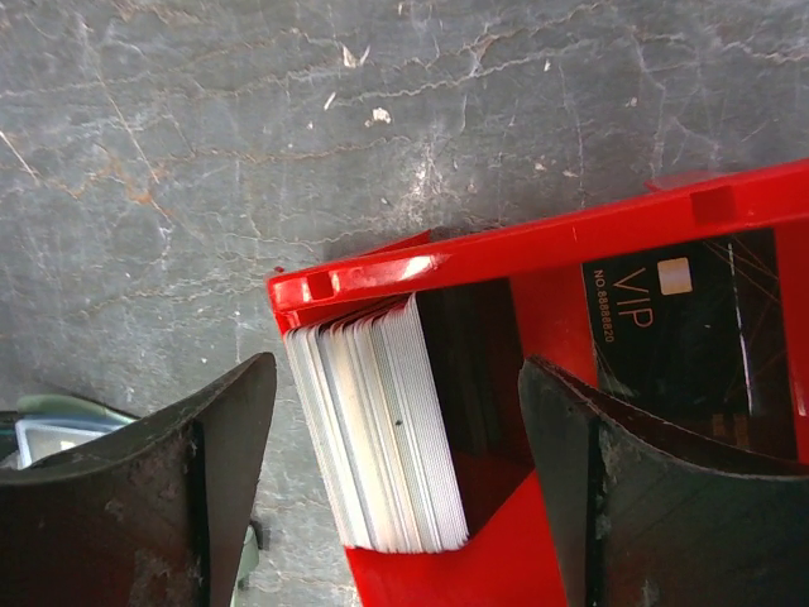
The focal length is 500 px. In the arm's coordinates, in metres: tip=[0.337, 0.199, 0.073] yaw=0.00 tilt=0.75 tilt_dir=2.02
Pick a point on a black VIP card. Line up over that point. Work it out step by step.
Black VIP card: at (687, 321)
Going straight down, the gripper lands at: (398, 360)
Error right in the picture ~ 0.082 m
Error up in the picture ~ 0.011 m
Picture right, in the arm's axes = (cos(yaw), sin(yaw)) = (cos(0.00), sin(0.00)) = (1.000, 0.000)
Picture up, in the arm's axes = (-sin(yaw), cos(yaw)) = (0.000, 1.000)
Move = error right * picture right + error up * picture up = 0.082 * (1.000, 0.000) + 0.011 * (0.000, 1.000) = (0.082, 0.011) m
Goal = tip + move = (0.337, 0.199) + (0.082, 0.011) = (0.419, 0.210) m
Length of the move = sqrt(0.082**2 + 0.011**2) = 0.083 m
Lined up before moving (within 0.02 m)? 0.083 >= 0.02, so no
